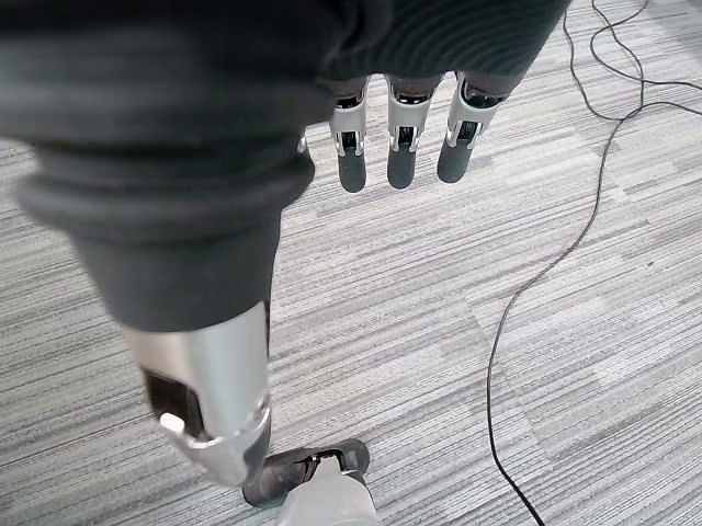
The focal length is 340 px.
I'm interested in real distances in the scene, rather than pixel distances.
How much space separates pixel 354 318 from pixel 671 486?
1.864ft

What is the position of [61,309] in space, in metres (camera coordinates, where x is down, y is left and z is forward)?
(0.047, 0.450, 0.572)

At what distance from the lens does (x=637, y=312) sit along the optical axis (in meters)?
0.618

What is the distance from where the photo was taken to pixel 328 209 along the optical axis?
0.631 meters

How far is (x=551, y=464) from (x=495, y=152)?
1.867 feet

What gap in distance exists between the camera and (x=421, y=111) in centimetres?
14.9

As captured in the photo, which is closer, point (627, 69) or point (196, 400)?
point (196, 400)

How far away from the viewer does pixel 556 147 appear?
71.4 centimetres

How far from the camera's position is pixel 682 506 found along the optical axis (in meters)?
0.525

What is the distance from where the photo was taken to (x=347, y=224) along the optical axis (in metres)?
0.622

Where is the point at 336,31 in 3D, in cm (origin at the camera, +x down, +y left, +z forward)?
(-4.4, 0.0, 6.0)

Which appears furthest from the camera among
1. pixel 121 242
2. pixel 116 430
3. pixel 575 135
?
pixel 575 135

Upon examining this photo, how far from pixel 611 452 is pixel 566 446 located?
0.073 m

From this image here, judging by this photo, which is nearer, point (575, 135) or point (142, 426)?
point (142, 426)

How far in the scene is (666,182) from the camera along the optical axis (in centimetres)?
70.9

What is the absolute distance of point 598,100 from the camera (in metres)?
0.788

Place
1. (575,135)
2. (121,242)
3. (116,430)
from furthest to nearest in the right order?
(575,135), (116,430), (121,242)

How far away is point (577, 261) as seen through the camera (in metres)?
0.636

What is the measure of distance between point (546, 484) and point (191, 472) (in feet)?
1.761

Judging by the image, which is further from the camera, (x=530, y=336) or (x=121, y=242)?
(x=530, y=336)

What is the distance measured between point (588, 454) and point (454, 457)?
22.6 centimetres

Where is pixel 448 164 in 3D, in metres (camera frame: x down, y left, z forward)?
(-0.057, -0.056, 0.169)

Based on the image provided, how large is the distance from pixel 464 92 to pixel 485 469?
1.843 feet
